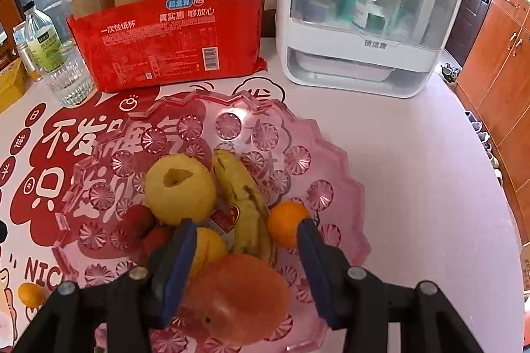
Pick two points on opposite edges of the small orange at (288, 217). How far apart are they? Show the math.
Physical span ~ 3.8 cm
Opposite edges: (276, 243), (296, 202)
Span in the image = sqrt((296 - 276)**2 + (243 - 202)**2) = 46 px
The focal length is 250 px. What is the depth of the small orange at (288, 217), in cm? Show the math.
Depth = focal length * physical span / span in the image = 250 * 3.8 / 46 = 20.7 cm
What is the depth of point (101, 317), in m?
0.063
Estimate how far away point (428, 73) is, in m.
0.299
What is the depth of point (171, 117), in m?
0.265
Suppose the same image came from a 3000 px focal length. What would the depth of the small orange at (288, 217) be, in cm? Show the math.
Depth = focal length * physical span / span in the image = 3000 * 3.8 / 46 = 247.8 cm
